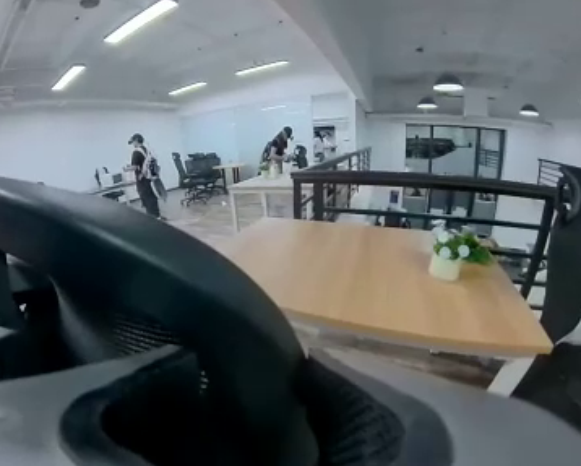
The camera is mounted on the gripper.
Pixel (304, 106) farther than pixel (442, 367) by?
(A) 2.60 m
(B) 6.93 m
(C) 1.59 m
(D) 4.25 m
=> D
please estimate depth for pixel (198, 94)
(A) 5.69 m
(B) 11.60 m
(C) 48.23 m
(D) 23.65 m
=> A
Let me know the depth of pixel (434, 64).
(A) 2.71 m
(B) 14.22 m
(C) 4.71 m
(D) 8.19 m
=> C
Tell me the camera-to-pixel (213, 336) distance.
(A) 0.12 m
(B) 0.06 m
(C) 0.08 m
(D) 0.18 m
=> C
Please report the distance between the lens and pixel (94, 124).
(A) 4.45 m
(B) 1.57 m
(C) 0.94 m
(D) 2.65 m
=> A
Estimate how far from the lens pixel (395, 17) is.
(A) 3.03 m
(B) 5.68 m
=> A
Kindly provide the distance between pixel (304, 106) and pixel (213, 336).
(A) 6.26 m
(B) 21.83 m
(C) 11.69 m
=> A
